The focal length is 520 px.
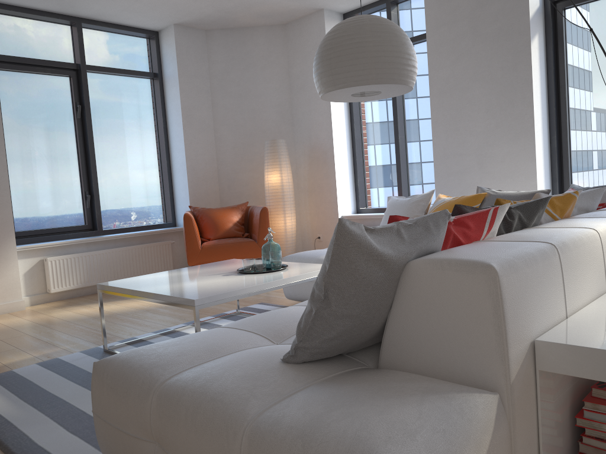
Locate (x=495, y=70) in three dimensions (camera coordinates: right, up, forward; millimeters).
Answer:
(1729, 1415, 4725)

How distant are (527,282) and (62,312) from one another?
4.40 m

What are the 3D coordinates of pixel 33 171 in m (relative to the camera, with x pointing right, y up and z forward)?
(-2.83, 0.58, 5.50)

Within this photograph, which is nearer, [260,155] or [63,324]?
[63,324]

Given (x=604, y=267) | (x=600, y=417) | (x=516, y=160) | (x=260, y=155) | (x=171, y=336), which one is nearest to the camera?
(x=600, y=417)

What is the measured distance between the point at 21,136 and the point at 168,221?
190 cm

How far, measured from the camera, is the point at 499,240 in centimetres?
170

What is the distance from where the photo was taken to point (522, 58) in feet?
14.9

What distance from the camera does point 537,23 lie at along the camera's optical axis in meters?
4.58

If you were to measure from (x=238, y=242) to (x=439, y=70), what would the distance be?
8.61 ft

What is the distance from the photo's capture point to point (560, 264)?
155 cm

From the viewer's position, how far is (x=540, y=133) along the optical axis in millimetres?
4617

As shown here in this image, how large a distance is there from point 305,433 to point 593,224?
1.42 meters

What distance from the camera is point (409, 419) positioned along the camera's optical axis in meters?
1.11

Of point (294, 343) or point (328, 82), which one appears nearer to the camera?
point (294, 343)

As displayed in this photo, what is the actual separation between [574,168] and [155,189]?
464cm

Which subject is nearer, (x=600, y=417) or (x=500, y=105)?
(x=600, y=417)

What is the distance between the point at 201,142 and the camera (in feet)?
21.1

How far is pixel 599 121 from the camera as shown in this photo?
460 cm

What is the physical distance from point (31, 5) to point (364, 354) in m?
5.39

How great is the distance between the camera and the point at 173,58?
6241mm

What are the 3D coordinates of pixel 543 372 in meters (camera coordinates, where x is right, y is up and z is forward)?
(0.64, -0.39, 1.39)

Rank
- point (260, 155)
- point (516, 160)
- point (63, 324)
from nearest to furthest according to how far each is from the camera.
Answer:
point (63, 324) < point (516, 160) < point (260, 155)
